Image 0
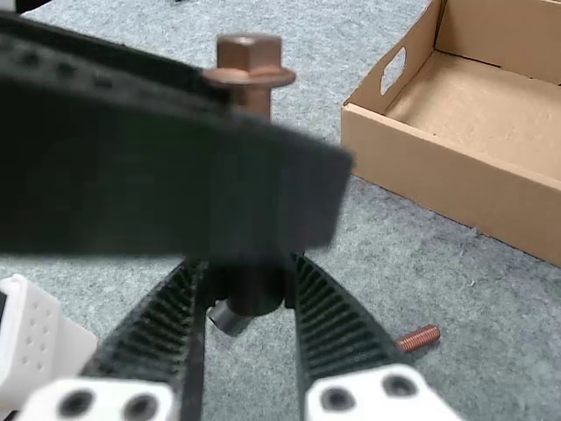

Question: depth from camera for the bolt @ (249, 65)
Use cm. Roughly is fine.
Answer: 9

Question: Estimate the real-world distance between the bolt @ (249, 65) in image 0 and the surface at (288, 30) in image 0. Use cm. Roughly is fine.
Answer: 41

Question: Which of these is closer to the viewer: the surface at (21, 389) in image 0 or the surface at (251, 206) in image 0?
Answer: surface at (251, 206) in image 0

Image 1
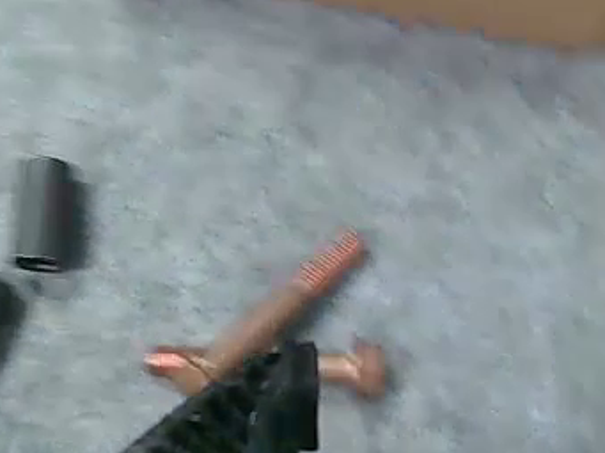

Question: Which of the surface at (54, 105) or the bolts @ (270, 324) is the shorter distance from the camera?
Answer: bolts @ (270, 324)

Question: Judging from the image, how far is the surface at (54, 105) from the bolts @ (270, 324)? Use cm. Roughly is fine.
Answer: 11

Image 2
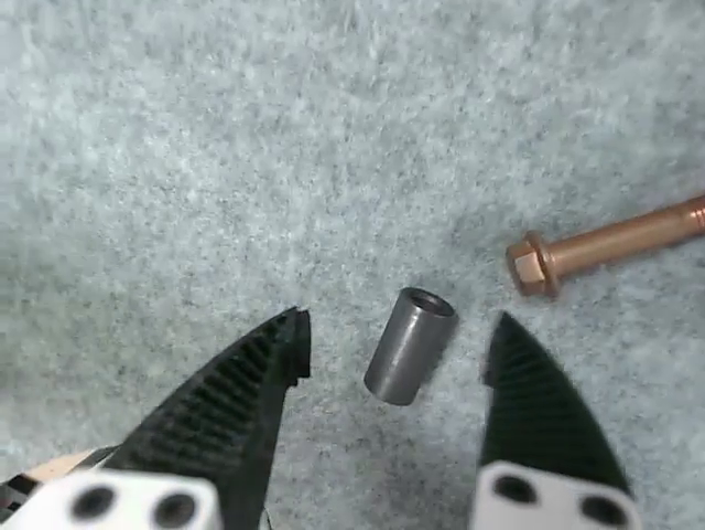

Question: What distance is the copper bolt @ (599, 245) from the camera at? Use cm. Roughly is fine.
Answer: 14

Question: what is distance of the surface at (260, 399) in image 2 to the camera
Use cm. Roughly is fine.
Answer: 10

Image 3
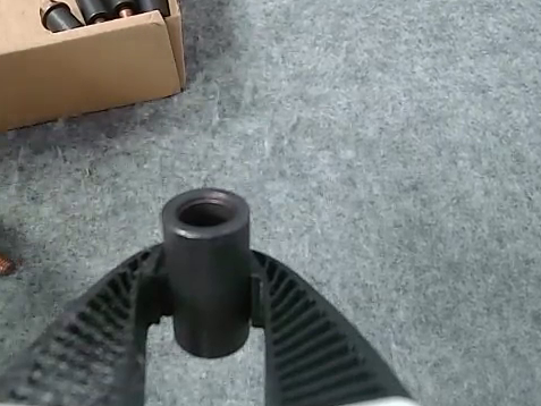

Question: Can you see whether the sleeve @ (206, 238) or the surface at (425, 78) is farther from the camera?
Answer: surface at (425, 78)

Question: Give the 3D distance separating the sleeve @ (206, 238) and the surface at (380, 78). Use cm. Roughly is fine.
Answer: 22

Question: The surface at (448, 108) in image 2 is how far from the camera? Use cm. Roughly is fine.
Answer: 14

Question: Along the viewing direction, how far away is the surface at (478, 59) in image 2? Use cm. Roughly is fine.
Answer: 14

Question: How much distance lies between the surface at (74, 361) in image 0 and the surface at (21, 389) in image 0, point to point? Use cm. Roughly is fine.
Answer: 5

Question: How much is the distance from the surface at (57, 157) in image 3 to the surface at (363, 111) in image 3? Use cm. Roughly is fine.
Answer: 18

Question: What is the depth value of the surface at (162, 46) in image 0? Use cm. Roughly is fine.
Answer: 48

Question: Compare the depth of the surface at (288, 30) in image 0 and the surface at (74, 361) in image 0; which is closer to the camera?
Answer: surface at (74, 361) in image 0

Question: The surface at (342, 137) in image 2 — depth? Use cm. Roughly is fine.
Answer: 15

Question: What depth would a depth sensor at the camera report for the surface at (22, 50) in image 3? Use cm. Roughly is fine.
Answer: 24

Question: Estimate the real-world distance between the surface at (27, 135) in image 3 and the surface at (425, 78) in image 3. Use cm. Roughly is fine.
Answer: 23

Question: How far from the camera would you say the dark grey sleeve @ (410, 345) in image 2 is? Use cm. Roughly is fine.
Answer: 15

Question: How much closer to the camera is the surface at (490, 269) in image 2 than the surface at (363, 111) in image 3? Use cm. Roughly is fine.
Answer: 14

